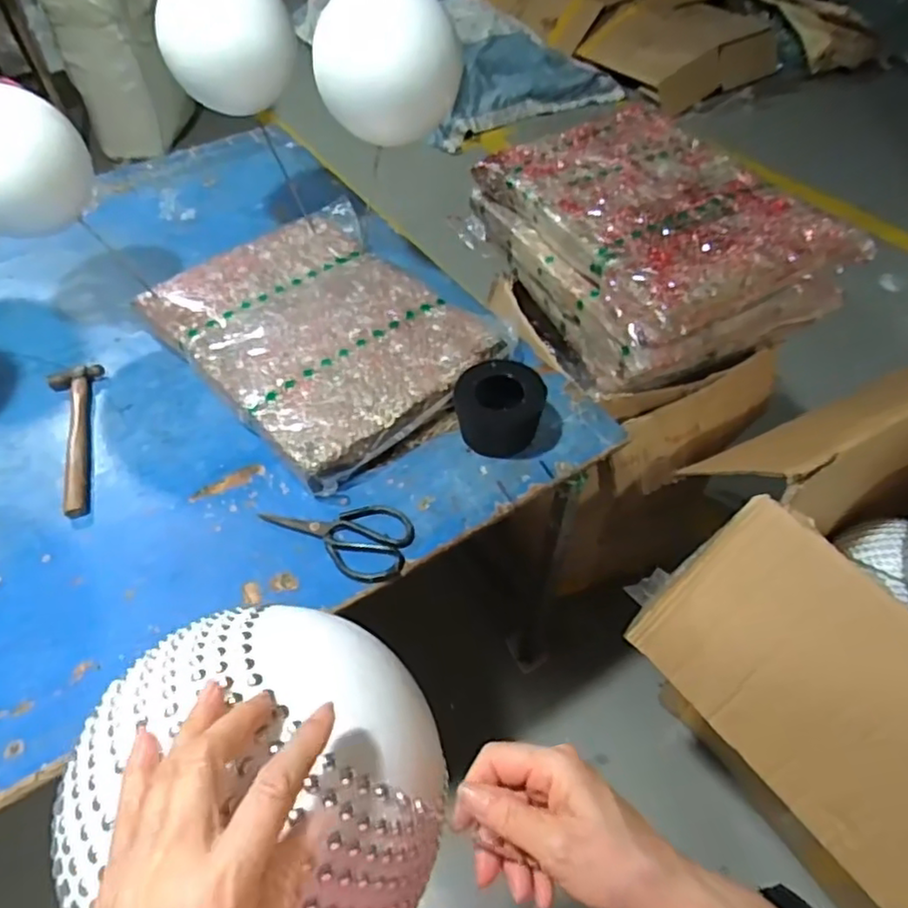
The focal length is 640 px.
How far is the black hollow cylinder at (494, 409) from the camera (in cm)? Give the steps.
Edges: (500, 359), (500, 459)
True span ≈ 12.9 cm
Span in the image = 459 - 359 = 100 px
Depth = focal length · true span / span in the image = 640 · 12.9 / 100 = 82.6 cm
